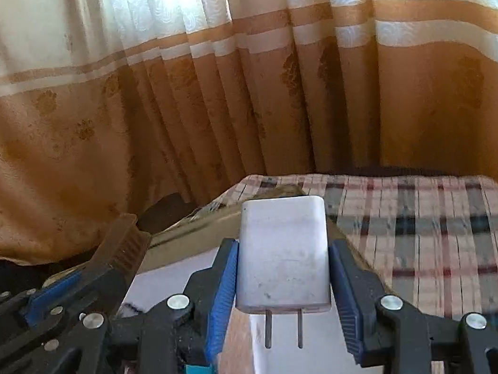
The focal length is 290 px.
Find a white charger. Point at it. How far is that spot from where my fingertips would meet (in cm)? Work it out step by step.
Where the fingertips would meet: at (284, 252), depth ≈ 12.9 cm
White charger: at (284, 258), depth ≈ 10.8 cm
Ahead = object depth − fingertip depth = 10.8 − 12.9 = -2.1 cm
Right of the fingertips ≈ 0.0 cm
Down from the fingertips ≈ -0.4 cm
Total distance = √(ahead² + right² + down²) = √((-2.1)² + 0.0² + (-0.4)²) = 2.1 cm
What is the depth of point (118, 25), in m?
0.86
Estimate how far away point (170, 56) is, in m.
0.73
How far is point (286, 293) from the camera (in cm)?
10.0
